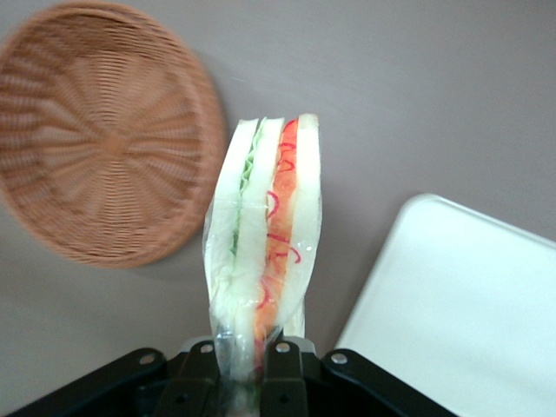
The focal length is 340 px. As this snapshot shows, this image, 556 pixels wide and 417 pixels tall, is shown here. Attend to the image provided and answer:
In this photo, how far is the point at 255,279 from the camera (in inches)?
5.06

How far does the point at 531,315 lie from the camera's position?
416 mm

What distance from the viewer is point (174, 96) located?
39.6 centimetres

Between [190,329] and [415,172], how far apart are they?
363 millimetres

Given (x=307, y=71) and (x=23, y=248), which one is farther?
(x=23, y=248)

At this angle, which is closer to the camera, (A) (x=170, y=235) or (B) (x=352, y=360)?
(B) (x=352, y=360)

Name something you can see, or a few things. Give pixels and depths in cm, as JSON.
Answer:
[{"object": "tray", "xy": [460, 305], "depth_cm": 42.2}, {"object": "basket", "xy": [95, 143], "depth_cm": 41.8}]

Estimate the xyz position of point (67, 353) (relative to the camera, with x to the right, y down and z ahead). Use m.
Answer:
(-0.318, 0.209, 0.499)

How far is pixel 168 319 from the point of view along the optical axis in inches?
18.53

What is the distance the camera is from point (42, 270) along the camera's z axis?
0.477 m

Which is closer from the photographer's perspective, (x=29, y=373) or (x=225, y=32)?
(x=225, y=32)

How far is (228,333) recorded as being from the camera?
12.7 centimetres

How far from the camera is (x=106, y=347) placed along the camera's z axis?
0.490 m

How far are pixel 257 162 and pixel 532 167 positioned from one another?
37.6 cm

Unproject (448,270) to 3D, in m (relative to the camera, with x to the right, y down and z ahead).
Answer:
(0.209, 0.071, 0.416)

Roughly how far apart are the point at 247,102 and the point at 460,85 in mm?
244

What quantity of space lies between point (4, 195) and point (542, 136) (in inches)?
24.86

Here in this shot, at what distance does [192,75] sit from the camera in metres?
0.351
